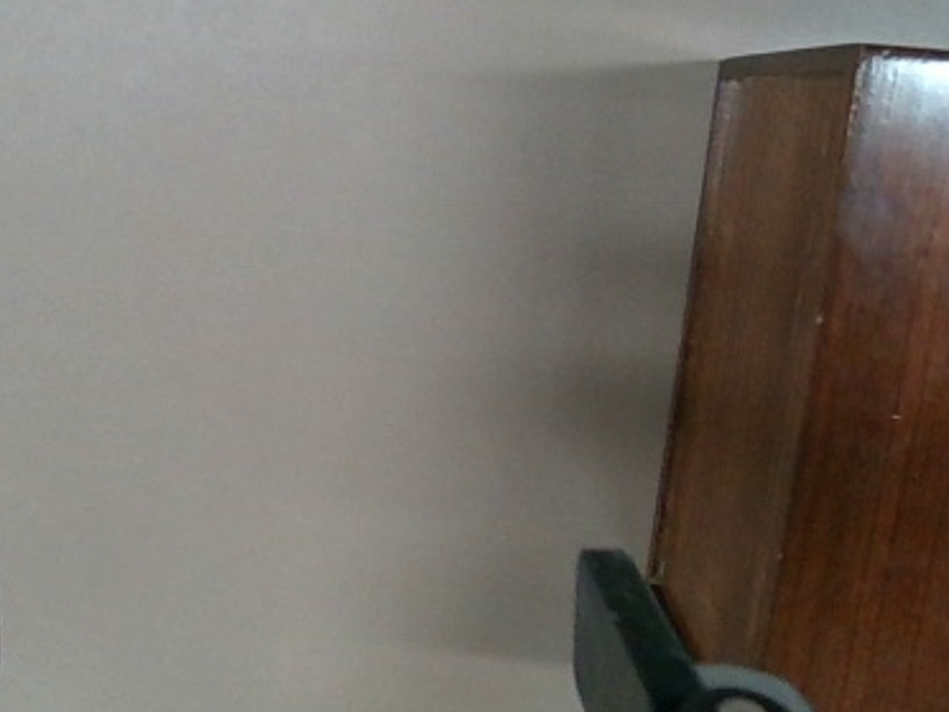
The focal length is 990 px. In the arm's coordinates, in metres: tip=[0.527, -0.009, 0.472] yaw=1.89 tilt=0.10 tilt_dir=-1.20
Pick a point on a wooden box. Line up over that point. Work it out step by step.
Wooden box: at (909, 509)
Going straight down, the gripper lands at: (409, 254)
Offset right in the picture: about 0.218 m
Offset up in the picture: about -0.084 m
Picture right, in the arm's axes = (cos(yaw), sin(yaw)) = (cos(1.89), sin(1.89)) = (-0.314, 0.949)
Picture up, in the arm's axes = (-sin(yaw), cos(yaw)) = (-0.949, -0.314)
Move = offset right * picture right + offset up * picture up = 0.218 * (-0.314, 0.949) + (-0.084) * (-0.949, -0.314) = (0.011, 0.233) m
Target = tip + move = (0.527, -0.009) + (0.011, 0.233) = (0.538, 0.224) m
Length of the move = sqrt(0.011^2 + 0.233^2) = 0.233 m
Lined up to begin with (within 0.02 m)? 0.233 >= 0.02, so no
